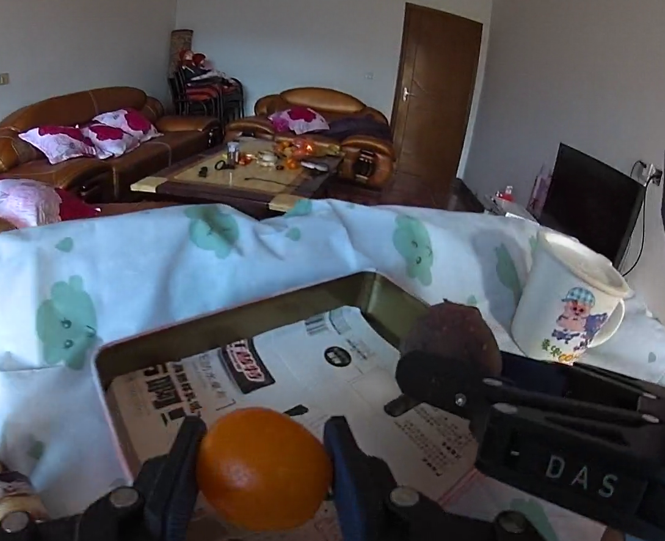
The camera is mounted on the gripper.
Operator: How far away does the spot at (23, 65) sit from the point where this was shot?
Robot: 1.697 m.
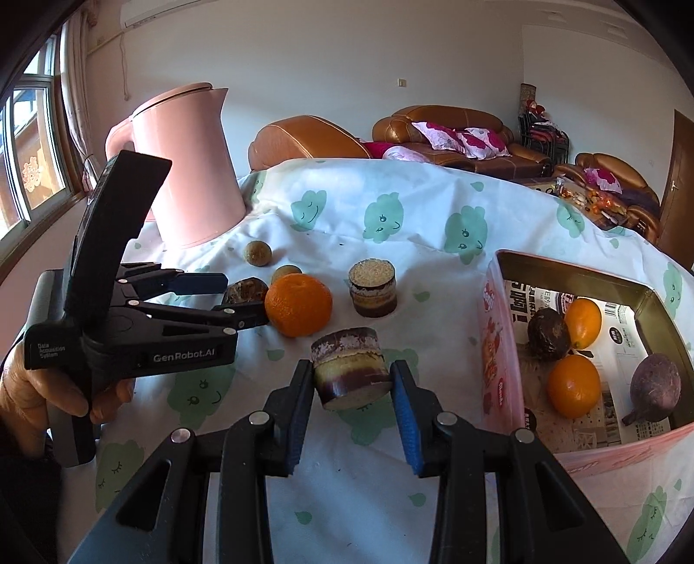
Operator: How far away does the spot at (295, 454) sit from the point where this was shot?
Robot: 0.074 m.
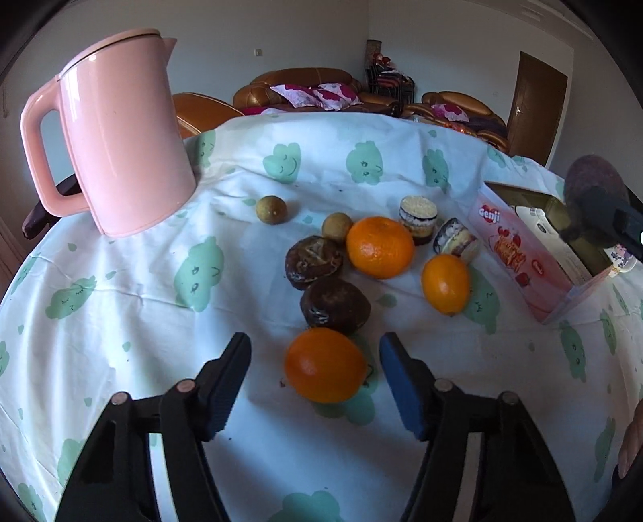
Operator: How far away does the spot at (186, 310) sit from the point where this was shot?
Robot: 0.145 m.
